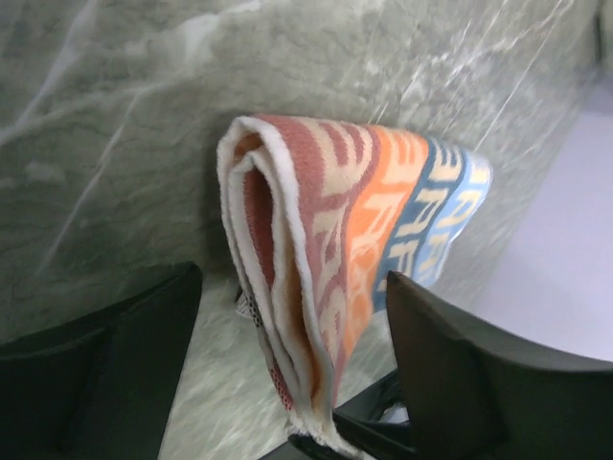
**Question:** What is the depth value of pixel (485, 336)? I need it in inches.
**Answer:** 3.2 inches

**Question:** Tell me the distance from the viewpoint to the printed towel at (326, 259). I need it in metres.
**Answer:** 0.141 metres

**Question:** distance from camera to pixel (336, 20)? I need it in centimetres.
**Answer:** 14.4 centimetres

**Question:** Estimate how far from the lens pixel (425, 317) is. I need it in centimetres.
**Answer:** 9.7 centimetres

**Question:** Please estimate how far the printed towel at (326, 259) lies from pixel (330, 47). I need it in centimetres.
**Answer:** 8.4 centimetres

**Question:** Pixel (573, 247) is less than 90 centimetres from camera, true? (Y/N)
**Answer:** Y

